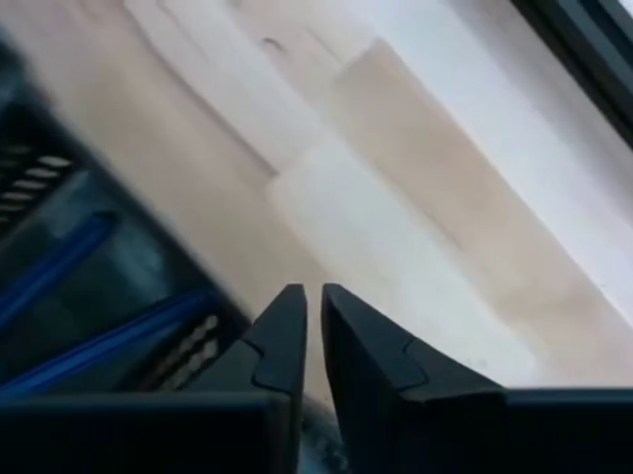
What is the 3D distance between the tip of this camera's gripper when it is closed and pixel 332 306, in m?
0.02

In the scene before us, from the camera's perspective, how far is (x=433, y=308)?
204mm

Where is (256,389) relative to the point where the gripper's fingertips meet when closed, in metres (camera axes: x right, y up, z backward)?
(-0.009, -0.003, 0.051)

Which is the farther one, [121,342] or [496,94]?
[496,94]

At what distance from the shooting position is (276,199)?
192 mm

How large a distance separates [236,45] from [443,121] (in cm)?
9.8

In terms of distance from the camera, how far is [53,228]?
177 millimetres

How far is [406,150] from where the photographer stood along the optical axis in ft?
0.65

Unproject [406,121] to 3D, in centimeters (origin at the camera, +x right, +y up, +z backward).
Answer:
(4.0, 5.2, -19.6)

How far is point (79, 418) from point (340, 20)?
0.634 ft

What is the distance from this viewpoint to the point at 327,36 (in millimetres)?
189

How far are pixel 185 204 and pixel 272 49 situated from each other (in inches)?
3.08

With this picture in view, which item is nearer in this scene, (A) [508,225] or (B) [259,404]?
(B) [259,404]

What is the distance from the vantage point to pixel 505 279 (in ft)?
0.68

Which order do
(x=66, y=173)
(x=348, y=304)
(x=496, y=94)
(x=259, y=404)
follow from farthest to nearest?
(x=496, y=94)
(x=66, y=173)
(x=348, y=304)
(x=259, y=404)

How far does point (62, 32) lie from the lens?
176 millimetres

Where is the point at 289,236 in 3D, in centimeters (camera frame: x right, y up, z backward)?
(-1.3, 0.0, -19.4)

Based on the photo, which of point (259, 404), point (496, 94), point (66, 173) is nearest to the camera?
point (259, 404)

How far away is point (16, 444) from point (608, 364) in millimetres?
250

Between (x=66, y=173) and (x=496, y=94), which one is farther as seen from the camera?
(x=496, y=94)

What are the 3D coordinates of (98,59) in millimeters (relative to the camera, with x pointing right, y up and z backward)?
(-95, 77, -178)

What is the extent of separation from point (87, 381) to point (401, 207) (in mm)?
156

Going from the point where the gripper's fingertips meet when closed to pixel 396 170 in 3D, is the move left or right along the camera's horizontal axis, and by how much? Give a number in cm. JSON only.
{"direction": "right", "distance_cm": 3.4}

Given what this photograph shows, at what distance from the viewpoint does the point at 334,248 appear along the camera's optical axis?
0.645 ft

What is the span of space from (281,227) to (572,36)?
0.491 feet

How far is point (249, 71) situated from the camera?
7.34 inches

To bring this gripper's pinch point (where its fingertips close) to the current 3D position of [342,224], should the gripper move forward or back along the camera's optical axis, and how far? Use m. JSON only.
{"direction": "forward", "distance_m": 0.086}
